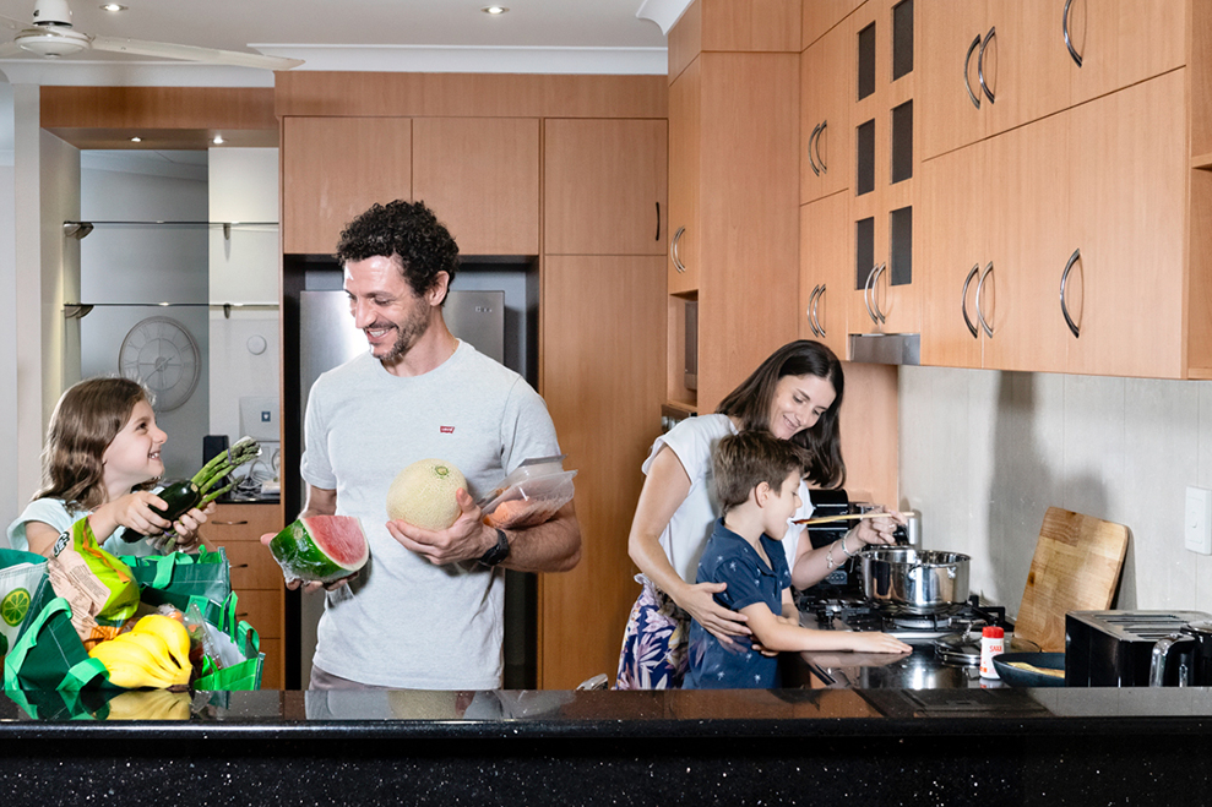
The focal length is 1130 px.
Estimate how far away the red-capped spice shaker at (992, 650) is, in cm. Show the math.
Opposite edges: (992, 625), (991, 679)
Actual size ~ 9.9 cm
Apparent size = sqrt((992 - 991)**2 + (679 - 625)**2) = 54 px
Distance = focal length * actual size / apparent size = 1130 * 9.9 / 54 = 207.2 cm
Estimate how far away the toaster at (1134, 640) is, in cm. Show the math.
Opposite edges: (1065, 616), (1211, 616)
Actual size ~ 21.0 cm
Apparent size = 1211 - 1065 = 146 px
Distance = focal length * actual size / apparent size = 1130 * 21.0 / 146 = 162.5 cm
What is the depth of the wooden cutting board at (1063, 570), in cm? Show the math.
Opposite edges: (1091, 515), (1052, 651)
Actual size ~ 28.0 cm
Apparent size = sqrt((1091 - 1052)**2 + (651 - 515)**2) = 141 px
Distance = focal length * actual size / apparent size = 1130 * 28.0 / 141 = 224.4 cm
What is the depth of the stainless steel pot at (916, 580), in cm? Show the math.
Opposite edges: (862, 578), (969, 582)
Actual size ~ 24.0 cm
Apparent size = sqrt((969 - 862)**2 + (582 - 578)**2) = 107 px
Distance = focal length * actual size / apparent size = 1130 * 24.0 / 107 = 253.5 cm
